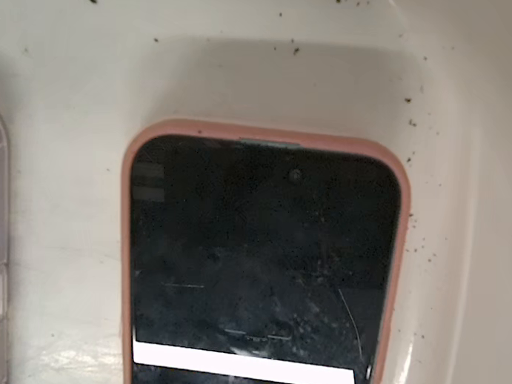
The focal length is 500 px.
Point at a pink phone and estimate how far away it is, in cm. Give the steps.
Position in the image: (257, 364)
Edges: (125, 347), (379, 374)
Size in pixels = √((379 - 125)² + (374 - 347)²) = 255 px
True size ≈ 7.6 cm
Depth = focal length × true size / size in pixels = 500 × 7.6 / 255 = 14.9 cm
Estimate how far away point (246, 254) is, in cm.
13.7
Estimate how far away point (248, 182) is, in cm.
13.1
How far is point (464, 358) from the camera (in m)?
0.169
